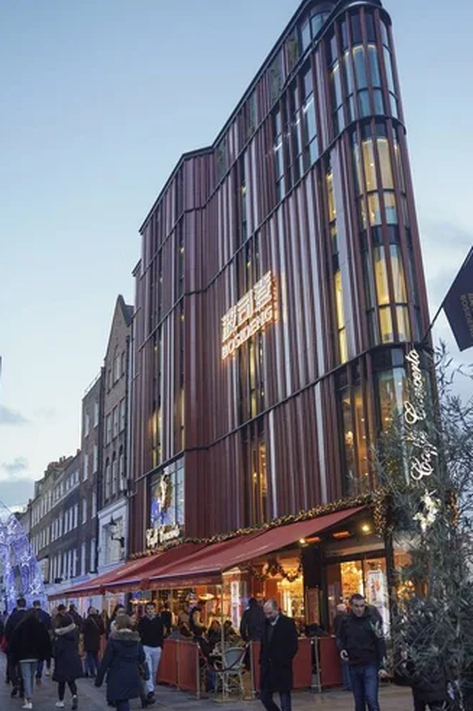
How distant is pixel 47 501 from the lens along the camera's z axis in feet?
197

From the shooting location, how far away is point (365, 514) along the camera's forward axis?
16.9 m

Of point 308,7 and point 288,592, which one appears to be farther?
point 308,7

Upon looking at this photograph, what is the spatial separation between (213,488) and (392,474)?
1975 cm

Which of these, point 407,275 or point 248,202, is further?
point 248,202

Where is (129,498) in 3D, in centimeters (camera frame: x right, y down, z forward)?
(-536, 717, 3542)

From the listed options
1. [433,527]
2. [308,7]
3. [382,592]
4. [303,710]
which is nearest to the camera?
[433,527]

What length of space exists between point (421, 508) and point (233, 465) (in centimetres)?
1956

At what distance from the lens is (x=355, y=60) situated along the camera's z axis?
71.1 feet

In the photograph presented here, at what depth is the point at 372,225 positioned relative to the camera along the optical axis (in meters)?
19.5

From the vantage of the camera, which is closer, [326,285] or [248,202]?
[326,285]

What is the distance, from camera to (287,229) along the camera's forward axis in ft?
77.7

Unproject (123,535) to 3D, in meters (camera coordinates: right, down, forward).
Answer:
(-5.67, 9.01, 35.43)

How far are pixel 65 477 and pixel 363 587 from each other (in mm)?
37660

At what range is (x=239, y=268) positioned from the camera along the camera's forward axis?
27.3 metres

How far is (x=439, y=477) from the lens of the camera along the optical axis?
18.0 feet

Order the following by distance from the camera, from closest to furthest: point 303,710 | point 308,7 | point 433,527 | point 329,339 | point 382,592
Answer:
point 433,527, point 303,710, point 382,592, point 329,339, point 308,7

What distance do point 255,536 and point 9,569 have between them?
1061 cm

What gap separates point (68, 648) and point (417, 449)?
8639 mm

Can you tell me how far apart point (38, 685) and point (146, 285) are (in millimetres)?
23425

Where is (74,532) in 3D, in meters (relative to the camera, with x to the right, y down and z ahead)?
(-10.66, 11.61, 46.41)

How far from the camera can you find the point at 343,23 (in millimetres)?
22307

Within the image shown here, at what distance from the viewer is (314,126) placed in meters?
23.3
